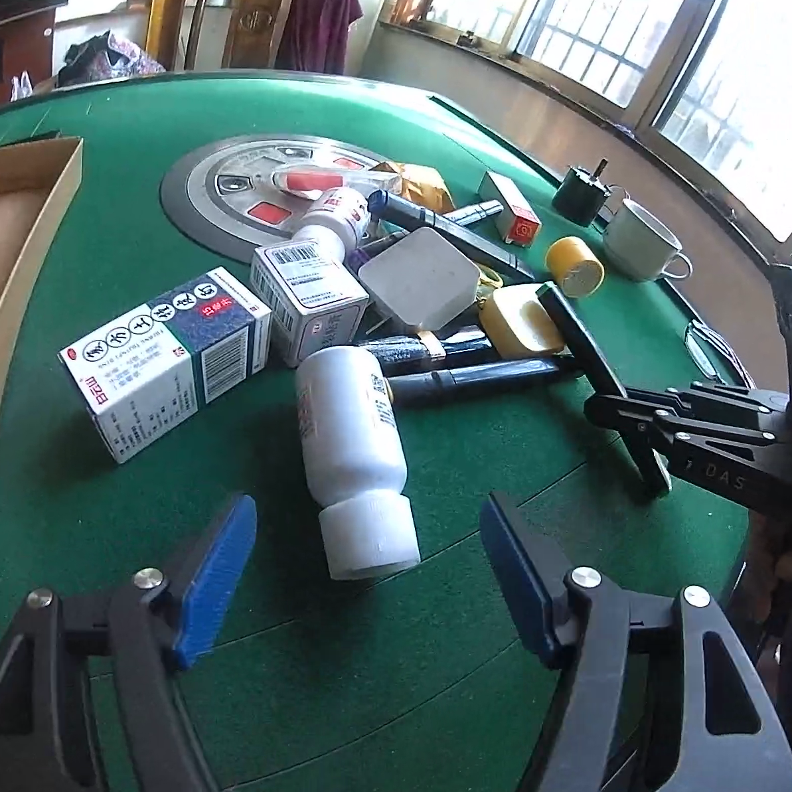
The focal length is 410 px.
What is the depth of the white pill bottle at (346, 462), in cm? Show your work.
Actual size ≈ 3.2 cm
Opposite edges: (305, 471), (402, 452)
Size in the image = √((402 - 305)² + (471 - 452)²) = 99 px
Distance from the camera = focal length × actual size / size in the image = 410 × 3.2 / 99 = 13.3 cm
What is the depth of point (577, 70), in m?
1.04
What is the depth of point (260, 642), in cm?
11.0
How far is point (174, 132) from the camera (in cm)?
29.9
